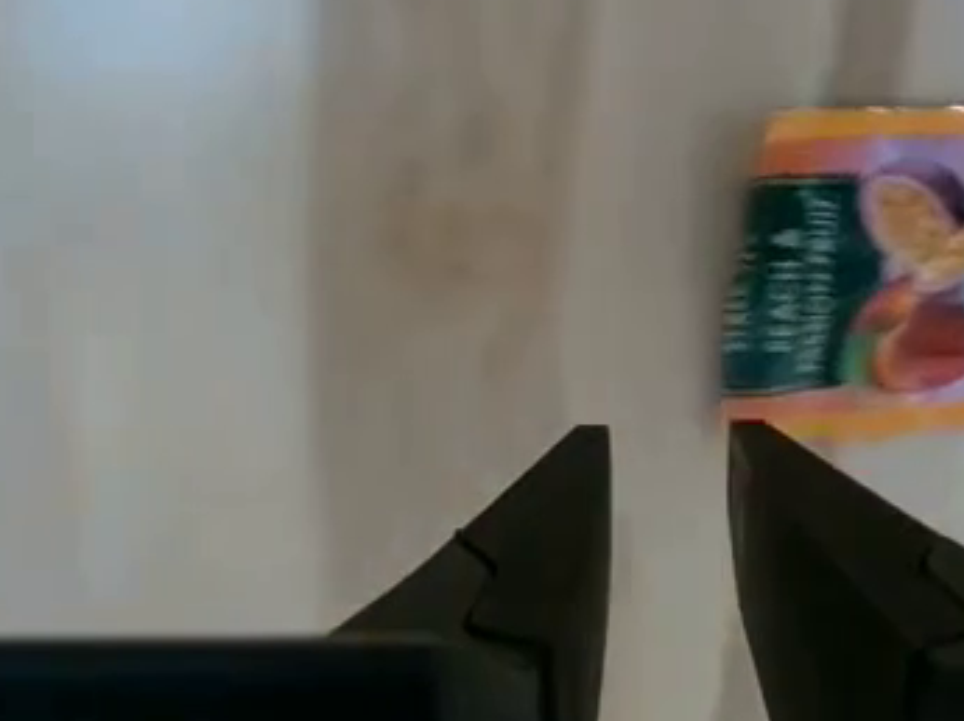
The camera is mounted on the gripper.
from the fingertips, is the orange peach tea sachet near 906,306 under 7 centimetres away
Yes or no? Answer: No
